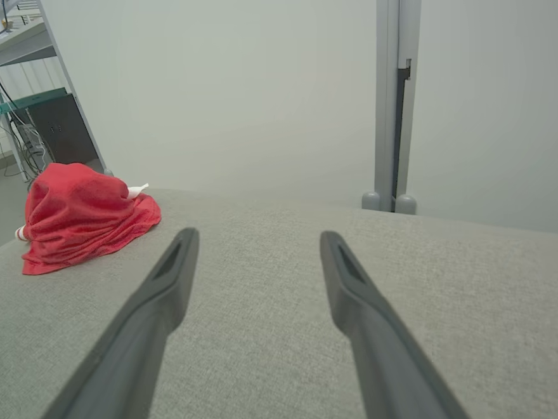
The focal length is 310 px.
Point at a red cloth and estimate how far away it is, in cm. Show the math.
Location: (85, 219)
Endpoints: (91, 169), (91, 258)
Apparent span = 258 − 169 = 89 px
Physical span ≈ 10.6 cm
Distance from the camera = focal length × physical span ÷ apparent span = 310 × 10.6 ÷ 89 = 36.9 cm
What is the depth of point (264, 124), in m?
0.741
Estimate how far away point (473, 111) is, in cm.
51.8
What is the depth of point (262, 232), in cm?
37.2
